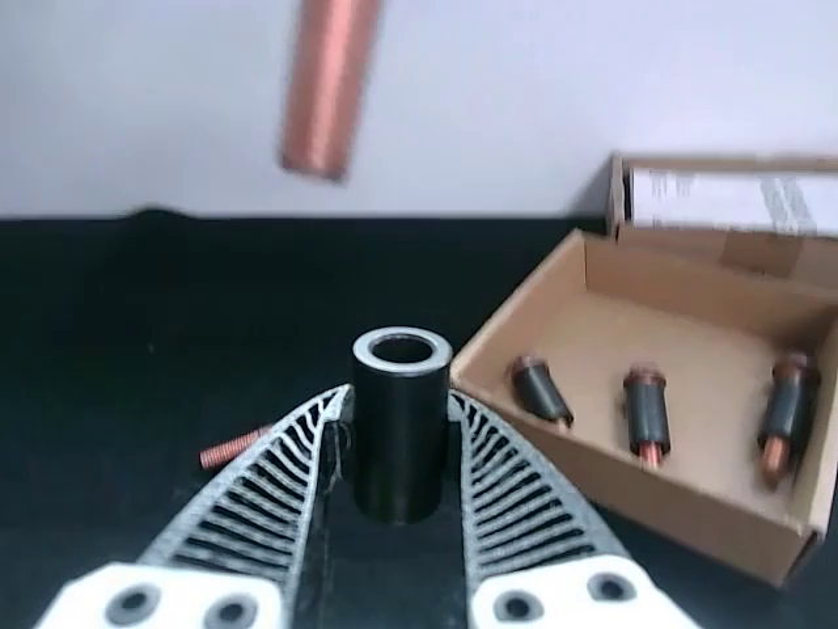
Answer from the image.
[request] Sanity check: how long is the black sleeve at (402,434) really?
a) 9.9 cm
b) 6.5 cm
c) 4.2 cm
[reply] c
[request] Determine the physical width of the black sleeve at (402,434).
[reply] 2.0 cm
